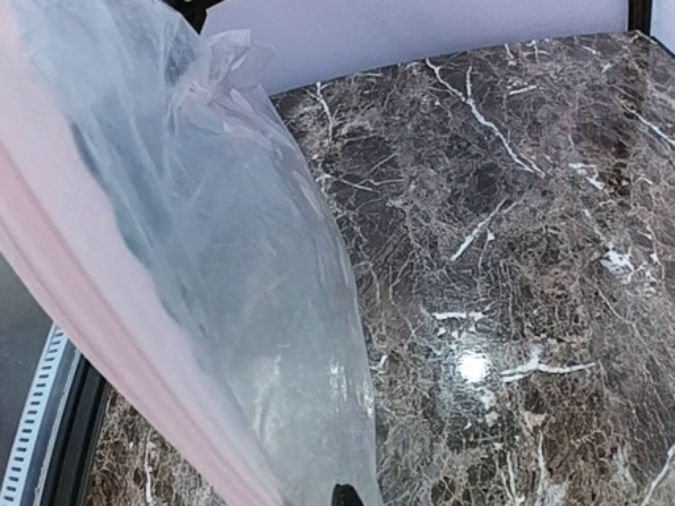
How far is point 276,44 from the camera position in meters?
0.624

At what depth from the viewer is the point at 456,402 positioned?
0.291 meters

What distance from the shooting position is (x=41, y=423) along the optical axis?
14.45 inches

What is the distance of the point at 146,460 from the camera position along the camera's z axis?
31.9cm

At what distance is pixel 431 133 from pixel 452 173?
0.074 meters

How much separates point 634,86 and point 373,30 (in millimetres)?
368

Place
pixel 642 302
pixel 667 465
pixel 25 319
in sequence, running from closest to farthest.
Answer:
pixel 667 465 < pixel 642 302 < pixel 25 319

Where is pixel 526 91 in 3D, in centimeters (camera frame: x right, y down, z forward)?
(23.0, -19.4, 49.2)

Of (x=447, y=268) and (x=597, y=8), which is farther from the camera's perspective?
(x=597, y=8)

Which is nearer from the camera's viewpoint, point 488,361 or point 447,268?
point 488,361

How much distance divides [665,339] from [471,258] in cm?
17.1

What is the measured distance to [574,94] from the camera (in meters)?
0.467

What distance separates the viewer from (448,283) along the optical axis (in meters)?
0.356

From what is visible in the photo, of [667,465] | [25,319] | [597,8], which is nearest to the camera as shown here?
[667,465]

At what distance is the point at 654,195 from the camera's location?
0.348 m

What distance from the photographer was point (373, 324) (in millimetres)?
350

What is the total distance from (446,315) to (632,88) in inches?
15.25

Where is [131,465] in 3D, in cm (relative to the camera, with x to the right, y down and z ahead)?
(-17.0, 17.7, 31.9)

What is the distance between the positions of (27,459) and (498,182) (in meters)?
0.541

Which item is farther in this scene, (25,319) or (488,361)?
(25,319)

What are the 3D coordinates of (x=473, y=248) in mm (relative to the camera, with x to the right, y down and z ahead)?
(115, -4, 370)

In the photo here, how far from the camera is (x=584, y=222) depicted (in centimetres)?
35.5

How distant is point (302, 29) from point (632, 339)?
1.878 ft
